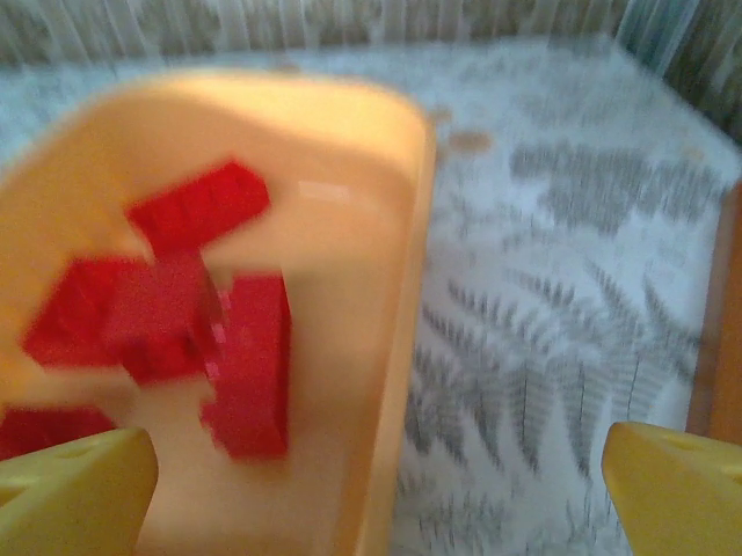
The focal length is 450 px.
To point straight at the orange tub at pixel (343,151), the robot's hand shifts in its camera picture up.
The vertical component of the chunky red lego at pixel (187,217)'s offset from the gripper axis, in the wrist image, is 0.7cm up.
The estimated depth of the orange tub from the camera is 23.2cm.
In the photo, the chunky red lego at pixel (187,217) is found to the left of the gripper.
